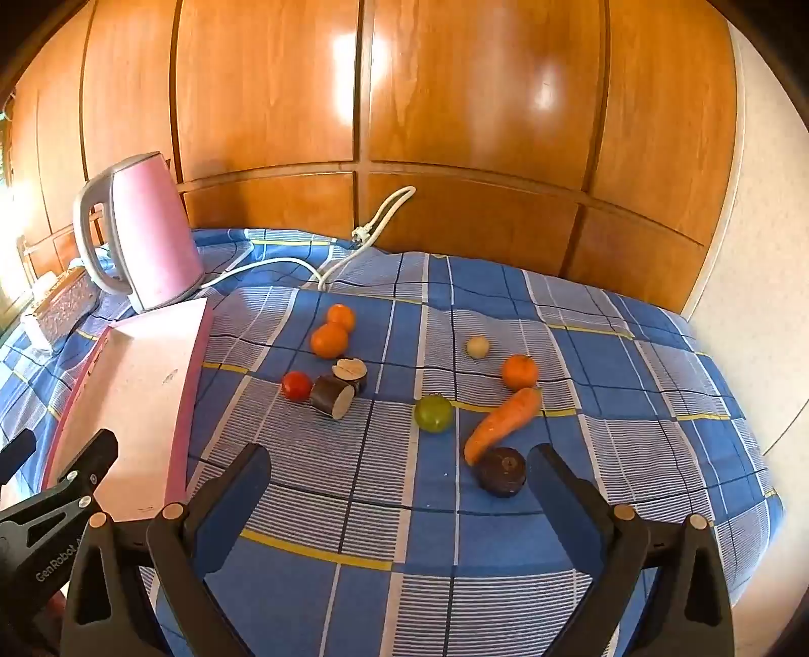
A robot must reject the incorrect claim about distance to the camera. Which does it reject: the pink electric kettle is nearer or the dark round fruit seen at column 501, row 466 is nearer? the pink electric kettle is nearer
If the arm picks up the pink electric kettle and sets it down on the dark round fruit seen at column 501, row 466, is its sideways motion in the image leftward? no
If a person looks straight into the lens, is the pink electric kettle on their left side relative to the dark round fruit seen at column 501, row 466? no
